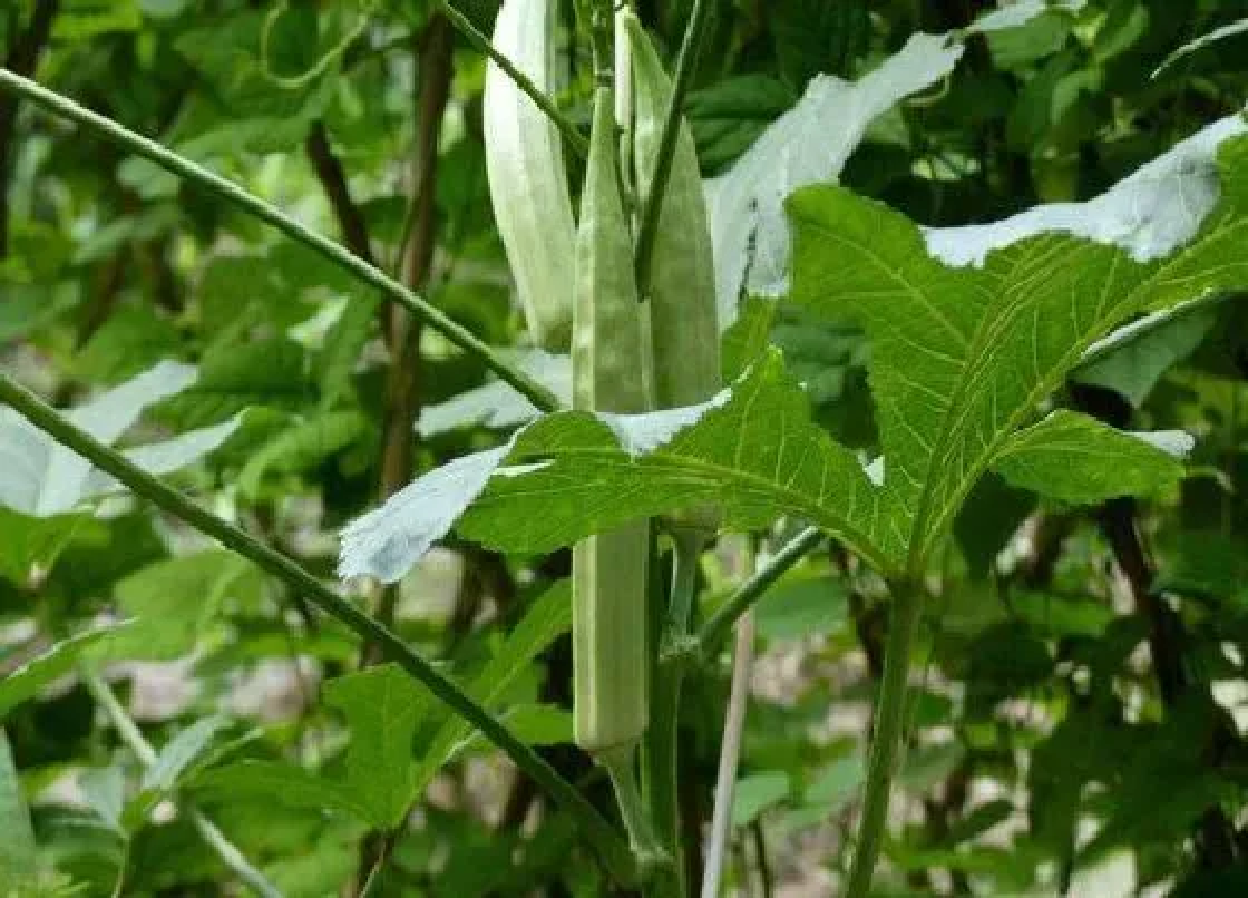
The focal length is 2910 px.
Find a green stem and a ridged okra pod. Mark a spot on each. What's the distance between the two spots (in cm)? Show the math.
Green stem: at (754, 591), depth: about 75.8 cm
Ridged okra pod: at (607, 395), depth: about 72.1 cm
Offset across the image: about 6.3 cm
Depth offset = 75.8 - 72.1 = 3.7 cm
Total distance = sqrt(offset across the image^2 + depth offset^2) = sqrt(6.3^2 + 3.7^2) = 7.3 cm
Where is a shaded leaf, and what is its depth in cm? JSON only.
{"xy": [634, 480], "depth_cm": 68.0}
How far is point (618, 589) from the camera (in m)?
0.74
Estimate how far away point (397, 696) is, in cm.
83.9
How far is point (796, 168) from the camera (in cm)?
82.5
